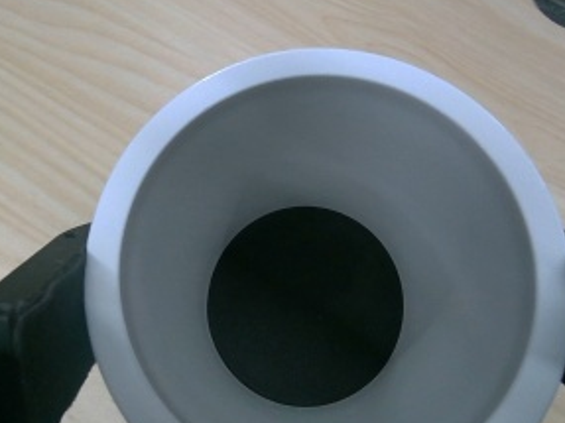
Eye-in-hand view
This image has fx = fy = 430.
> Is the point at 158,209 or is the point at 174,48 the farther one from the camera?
point at 174,48
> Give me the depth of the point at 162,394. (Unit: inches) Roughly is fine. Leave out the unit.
3
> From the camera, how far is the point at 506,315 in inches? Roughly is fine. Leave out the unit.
3
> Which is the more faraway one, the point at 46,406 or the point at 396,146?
point at 396,146
